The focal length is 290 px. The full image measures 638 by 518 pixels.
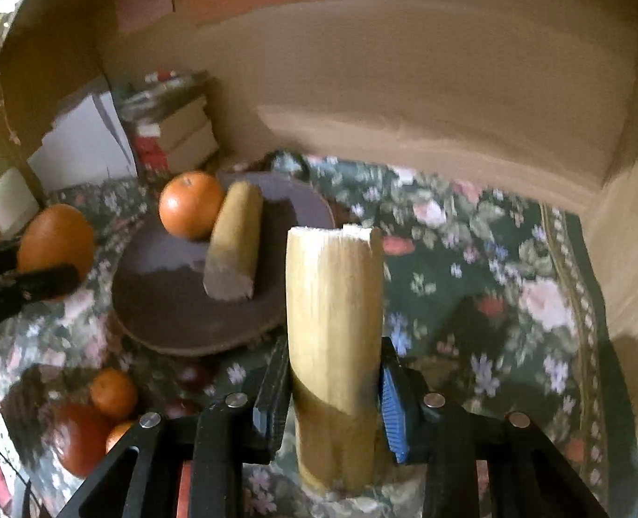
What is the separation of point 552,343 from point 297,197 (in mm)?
239

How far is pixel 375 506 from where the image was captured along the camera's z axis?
0.10m

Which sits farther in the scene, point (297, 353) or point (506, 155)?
point (506, 155)

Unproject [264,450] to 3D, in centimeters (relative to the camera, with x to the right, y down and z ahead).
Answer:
(-1.5, 4.8, 6.1)

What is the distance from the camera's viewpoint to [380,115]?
0.28m

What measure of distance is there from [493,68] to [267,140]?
289 mm

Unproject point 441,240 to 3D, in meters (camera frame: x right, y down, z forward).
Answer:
(0.105, -0.017, 0.235)

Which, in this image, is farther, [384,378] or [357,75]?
[357,75]

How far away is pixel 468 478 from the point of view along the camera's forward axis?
1.66 inches

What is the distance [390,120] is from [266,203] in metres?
0.16

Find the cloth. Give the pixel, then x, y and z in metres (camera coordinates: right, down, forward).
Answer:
(480, 266), at (0.129, 0.004, 0.206)

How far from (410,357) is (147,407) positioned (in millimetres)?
172

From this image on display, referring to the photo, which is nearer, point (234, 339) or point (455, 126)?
point (234, 339)

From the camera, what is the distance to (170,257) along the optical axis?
9.13 inches

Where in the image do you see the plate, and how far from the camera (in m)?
[167, 303], 0.197 m

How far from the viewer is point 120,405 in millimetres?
126

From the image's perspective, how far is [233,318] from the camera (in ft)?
0.59

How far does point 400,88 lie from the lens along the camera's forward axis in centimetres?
25.3

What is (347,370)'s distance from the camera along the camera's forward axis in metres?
0.09
